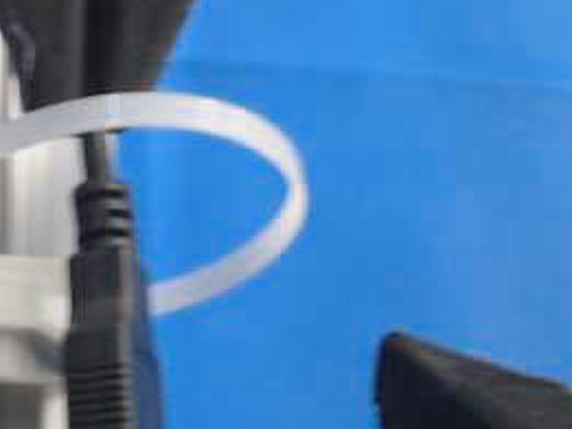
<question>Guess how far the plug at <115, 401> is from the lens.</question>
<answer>14cm.</answer>
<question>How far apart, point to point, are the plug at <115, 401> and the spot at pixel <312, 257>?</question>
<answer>11cm.</answer>
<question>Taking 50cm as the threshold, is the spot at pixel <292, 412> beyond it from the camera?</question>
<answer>No.</answer>
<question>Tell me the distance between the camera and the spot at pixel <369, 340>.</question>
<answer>24cm.</answer>
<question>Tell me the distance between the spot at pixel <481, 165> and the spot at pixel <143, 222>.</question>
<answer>7cm.</answer>
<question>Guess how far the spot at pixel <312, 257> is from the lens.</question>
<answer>25cm.</answer>
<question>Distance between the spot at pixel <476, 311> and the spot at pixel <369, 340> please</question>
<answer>2cm.</answer>
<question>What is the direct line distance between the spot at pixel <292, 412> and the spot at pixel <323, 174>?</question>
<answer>5cm.</answer>
